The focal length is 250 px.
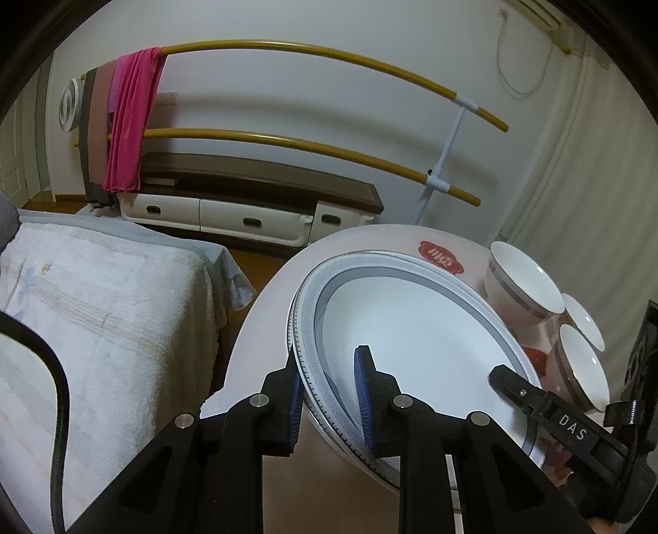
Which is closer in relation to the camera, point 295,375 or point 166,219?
point 295,375

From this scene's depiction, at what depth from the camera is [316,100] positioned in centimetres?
108.0

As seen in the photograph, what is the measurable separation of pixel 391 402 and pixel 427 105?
147.0 cm

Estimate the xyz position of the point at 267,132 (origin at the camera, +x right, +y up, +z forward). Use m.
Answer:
(-0.293, 0.787, 1.180)

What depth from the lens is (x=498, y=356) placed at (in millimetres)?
159

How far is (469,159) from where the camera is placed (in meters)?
1.23

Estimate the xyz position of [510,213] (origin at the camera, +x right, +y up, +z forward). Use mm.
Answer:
(1254, 479, 1413)

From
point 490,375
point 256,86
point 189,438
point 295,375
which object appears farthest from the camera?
point 256,86

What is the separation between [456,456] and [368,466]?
1.21 inches

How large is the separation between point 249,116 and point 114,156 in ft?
2.39

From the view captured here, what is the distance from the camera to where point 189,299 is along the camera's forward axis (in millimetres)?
521

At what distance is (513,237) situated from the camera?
1.42 meters

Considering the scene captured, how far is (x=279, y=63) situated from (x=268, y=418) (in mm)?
1452

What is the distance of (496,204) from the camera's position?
1374mm

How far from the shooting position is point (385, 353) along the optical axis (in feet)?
0.49

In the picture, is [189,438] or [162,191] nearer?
[189,438]

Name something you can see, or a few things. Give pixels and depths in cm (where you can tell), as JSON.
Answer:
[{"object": "drying rack", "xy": [288, 139]}, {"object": "round table", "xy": [263, 328], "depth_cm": 20.1}, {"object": "top plate", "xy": [411, 341], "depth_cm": 16.0}, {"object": "pink cloth", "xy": [128, 123], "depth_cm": 79.8}, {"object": "white towel", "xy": [103, 308], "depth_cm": 36.4}, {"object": "low cabinet", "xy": [247, 193], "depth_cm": 118.3}]

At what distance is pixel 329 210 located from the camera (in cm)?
118.9
